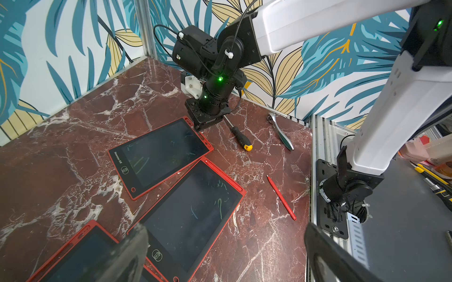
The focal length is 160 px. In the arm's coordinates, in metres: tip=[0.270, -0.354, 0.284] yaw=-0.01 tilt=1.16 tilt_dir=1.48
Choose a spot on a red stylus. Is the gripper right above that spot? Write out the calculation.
Red stylus: at (278, 193)
Going straight down, the gripper lands at: (198, 262)
Gap right in the picture ≈ 0.192 m
Gap up in the picture ≈ 0.140 m
Picture right, in the arm's axes = (cos(yaw), sin(yaw)) = (cos(-0.01), sin(-0.01)) = (1.000, -0.010)
Picture up, in the arm's axes = (-sin(yaw), cos(yaw)) = (0.010, 1.000)
Move = gap right * picture right + gap up * picture up = 0.192 * (1.000, -0.010) + 0.140 * (0.010, 1.000) = (0.193, 0.138) m
Goal = tip + move = (0.270, -0.354) + (0.193, 0.138) = (0.463, -0.216) m
Distance to move = sqrt(0.193^2 + 0.138^2) = 0.237 m
Lined up (within 0.02 m)? 0.237 >= 0.02, so no
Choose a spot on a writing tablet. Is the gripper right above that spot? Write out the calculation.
Writing tablet: at (149, 158)
Going straight down, the gripper lands at: (198, 262)
Gap right in the picture ≈ -0.144 m
Gap up in the picture ≈ 0.200 m
Picture right, in the arm's axes = (cos(yaw), sin(yaw)) = (cos(-0.01), sin(-0.01)) = (1.000, -0.010)
Picture up, in the arm's axes = (-sin(yaw), cos(yaw)) = (0.010, 1.000)
Move = gap right * picture right + gap up * picture up = -0.144 * (1.000, -0.010) + 0.200 * (0.010, 1.000) = (-0.142, 0.201) m
Goal = tip + move = (0.270, -0.354) + (-0.142, 0.201) = (0.128, -0.153) m
Distance to move = sqrt((-0.142)^2 + 0.201^2) = 0.246 m
Lined up (within 0.02 m)? 0.246 >= 0.02, so no
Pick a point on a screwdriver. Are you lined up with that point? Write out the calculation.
Screwdriver: at (244, 141)
Going straight down, the gripper lands at: (198, 262)
Gap right in the picture ≈ 0.101 m
Gap up in the picture ≈ 0.269 m
Picture right, in the arm's axes = (cos(yaw), sin(yaw)) = (cos(-0.01), sin(-0.01)) = (1.000, -0.010)
Picture up, in the arm's axes = (-sin(yaw), cos(yaw)) = (0.010, 1.000)
Move = gap right * picture right + gap up * picture up = 0.101 * (1.000, -0.010) + 0.269 * (0.010, 1.000) = (0.104, 0.268) m
Goal = tip + move = (0.270, -0.354) + (0.104, 0.268) = (0.374, -0.086) m
Distance to move = sqrt(0.104^2 + 0.268^2) = 0.287 m
Lined up (within 0.02 m)? 0.287 >= 0.02, so no
